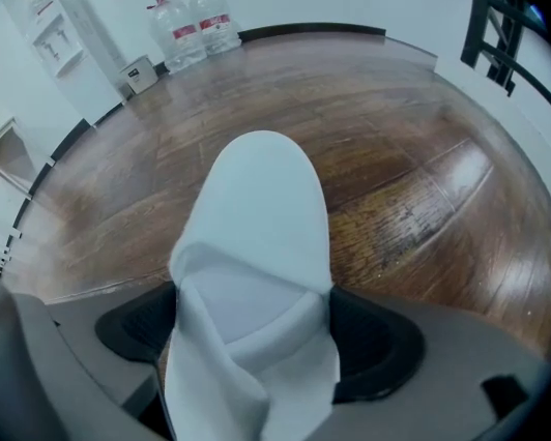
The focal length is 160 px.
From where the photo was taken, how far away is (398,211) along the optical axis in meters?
0.12

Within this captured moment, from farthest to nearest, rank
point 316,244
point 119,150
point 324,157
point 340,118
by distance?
1. point 119,150
2. point 340,118
3. point 324,157
4. point 316,244

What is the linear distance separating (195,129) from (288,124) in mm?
159

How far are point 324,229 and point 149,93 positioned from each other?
1.00 meters

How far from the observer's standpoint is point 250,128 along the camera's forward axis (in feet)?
0.65

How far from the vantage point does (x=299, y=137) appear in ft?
0.58

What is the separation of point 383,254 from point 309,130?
16.1 cm

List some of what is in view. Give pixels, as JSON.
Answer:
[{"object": "dispenser", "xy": [64, 28]}, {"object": "slipper", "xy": [262, 218]}]

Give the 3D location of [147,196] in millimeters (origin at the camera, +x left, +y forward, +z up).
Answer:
(169, 165, 31)

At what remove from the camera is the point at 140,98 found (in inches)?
19.80

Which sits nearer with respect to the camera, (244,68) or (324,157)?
(324,157)

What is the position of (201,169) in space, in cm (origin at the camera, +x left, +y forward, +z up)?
(9.0, 17.2, 6.3)

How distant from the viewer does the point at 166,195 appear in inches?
6.33

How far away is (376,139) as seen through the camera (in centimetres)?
16.6

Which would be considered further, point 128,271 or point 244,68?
point 244,68

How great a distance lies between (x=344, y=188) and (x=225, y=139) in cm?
16.6

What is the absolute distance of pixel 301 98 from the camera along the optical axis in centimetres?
22.6

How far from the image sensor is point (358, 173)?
14.9cm
